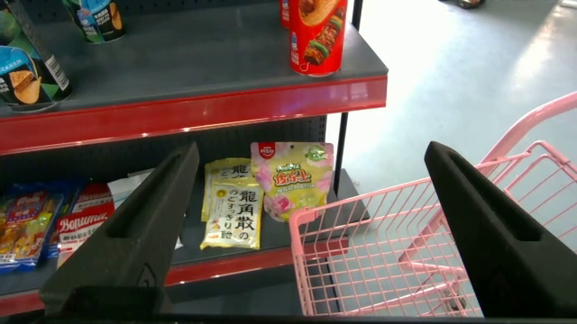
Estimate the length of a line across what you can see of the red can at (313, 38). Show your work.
Actual size ≈ 6.1 cm
Edges: (290, 38), (343, 38)
Size in pixels = 343 - 290 = 53 px
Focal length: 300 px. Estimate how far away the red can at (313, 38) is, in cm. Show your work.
Depth = focal length × actual size / size in pixels = 300 × 6.1 / 53 = 34.5 cm
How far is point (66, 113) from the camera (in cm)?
33.3
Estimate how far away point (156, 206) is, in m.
0.092
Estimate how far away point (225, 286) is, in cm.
99.4
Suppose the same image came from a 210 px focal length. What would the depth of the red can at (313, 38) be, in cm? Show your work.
Depth = focal length × actual size / size in pixels = 210 × 6.1 / 53 = 24.2 cm
